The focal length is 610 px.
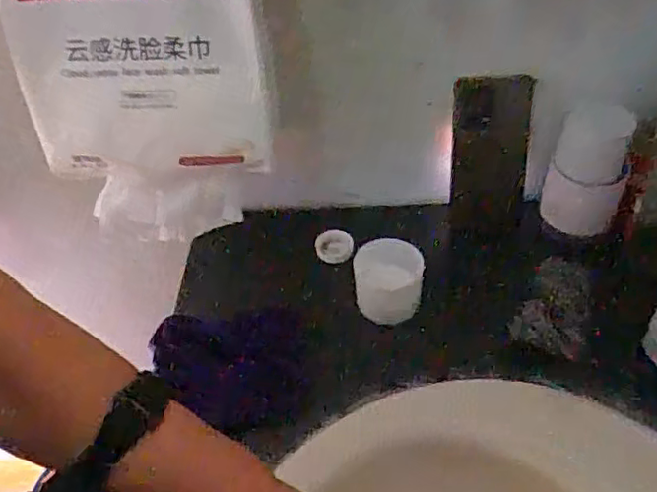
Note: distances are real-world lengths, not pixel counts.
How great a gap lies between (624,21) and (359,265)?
0.336 meters

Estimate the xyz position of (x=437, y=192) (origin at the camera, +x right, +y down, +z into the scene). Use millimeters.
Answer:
(129, -63, 711)

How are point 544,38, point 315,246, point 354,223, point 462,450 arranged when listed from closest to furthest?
1. point 462,450
2. point 544,38
3. point 315,246
4. point 354,223

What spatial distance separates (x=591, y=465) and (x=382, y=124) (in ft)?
1.237

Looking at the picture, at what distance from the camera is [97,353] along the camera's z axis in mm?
356

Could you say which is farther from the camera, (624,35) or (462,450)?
(624,35)

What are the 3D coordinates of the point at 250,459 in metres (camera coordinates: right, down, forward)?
(-0.046, 0.126, 0.358)

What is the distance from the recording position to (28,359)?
0.327 meters

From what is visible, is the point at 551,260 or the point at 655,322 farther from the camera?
the point at 551,260

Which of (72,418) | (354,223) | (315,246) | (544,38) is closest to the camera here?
(72,418)

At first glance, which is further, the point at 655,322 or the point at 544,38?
the point at 544,38

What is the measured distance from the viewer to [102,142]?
55.2 centimetres

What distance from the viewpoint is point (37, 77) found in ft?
1.662

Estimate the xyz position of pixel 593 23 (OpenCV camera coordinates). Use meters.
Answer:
(0.247, -0.208, 0.562)

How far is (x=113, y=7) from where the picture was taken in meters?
0.479

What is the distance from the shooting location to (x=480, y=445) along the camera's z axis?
484 millimetres

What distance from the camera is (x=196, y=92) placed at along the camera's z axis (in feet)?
1.679

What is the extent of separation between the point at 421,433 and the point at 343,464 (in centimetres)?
6.8

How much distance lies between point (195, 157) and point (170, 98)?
0.061m

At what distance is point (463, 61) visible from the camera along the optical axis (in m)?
0.589

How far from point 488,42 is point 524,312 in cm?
25.9

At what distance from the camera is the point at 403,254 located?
57.7 cm

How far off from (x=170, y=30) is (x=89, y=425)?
0.312 metres
